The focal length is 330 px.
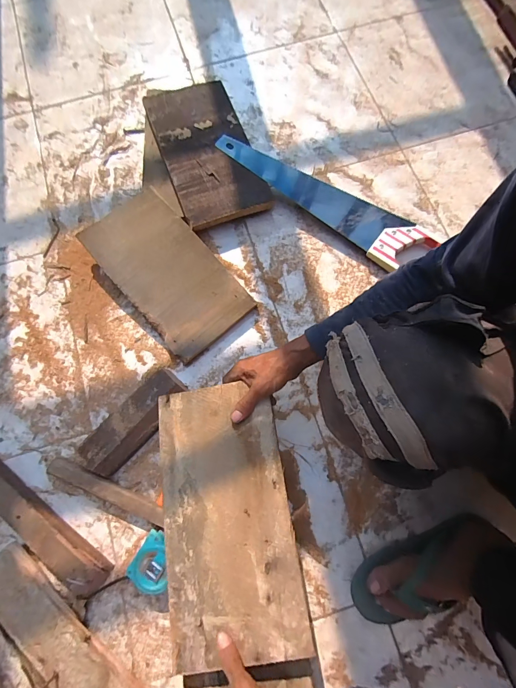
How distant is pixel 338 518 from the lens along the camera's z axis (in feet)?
1.870

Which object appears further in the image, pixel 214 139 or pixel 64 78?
pixel 64 78

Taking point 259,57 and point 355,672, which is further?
point 259,57

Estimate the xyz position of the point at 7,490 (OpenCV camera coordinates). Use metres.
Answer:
(-0.419, 0.246, 0.553)

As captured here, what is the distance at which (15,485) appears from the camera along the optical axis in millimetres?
565

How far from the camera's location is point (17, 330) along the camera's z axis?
66.4 cm

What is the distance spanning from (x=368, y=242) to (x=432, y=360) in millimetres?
518

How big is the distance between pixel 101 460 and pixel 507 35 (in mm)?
1328

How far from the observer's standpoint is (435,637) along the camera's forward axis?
52.3cm

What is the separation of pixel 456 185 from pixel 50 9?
1.173 meters

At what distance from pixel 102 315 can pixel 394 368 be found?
0.603 meters

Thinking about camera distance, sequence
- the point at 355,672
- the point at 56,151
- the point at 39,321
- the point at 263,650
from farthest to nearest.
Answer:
the point at 56,151 → the point at 39,321 → the point at 355,672 → the point at 263,650

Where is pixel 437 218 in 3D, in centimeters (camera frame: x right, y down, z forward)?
(39.1, -27.3, 71.9)

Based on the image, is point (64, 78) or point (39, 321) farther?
point (64, 78)

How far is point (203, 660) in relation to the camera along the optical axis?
0.401m

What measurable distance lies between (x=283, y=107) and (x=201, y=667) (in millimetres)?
1060

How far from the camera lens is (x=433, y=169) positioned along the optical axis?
0.751 metres

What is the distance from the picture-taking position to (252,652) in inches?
15.63

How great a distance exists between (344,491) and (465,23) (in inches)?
49.11

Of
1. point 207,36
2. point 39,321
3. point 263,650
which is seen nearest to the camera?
point 263,650

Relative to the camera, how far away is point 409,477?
27.5cm

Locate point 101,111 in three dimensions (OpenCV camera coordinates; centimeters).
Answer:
(-38.6, -57.1, 81.2)

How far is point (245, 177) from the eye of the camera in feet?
2.305
